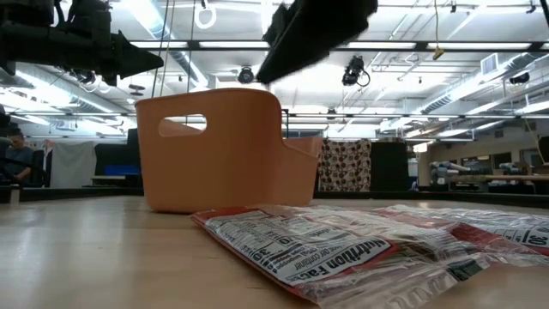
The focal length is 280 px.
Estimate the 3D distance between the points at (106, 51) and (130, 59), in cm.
7.6
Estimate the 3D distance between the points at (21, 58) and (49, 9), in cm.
8.6
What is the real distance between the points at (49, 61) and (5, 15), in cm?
7.5
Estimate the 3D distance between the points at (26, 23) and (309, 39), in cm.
43.6
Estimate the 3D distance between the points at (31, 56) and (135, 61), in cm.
13.5
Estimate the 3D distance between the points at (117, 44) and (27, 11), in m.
0.122
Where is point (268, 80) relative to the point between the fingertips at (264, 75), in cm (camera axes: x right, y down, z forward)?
0.3, 0.1, 0.8
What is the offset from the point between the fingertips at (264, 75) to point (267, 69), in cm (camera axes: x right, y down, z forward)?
0.2, -0.2, -1.0
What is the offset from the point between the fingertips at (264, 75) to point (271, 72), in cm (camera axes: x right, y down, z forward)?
0.5, 0.0, -1.0
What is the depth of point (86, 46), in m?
0.421
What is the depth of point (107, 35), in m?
0.377
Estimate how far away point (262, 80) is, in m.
0.217
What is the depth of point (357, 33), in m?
0.203
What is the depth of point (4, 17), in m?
0.407
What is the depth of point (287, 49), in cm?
20.0
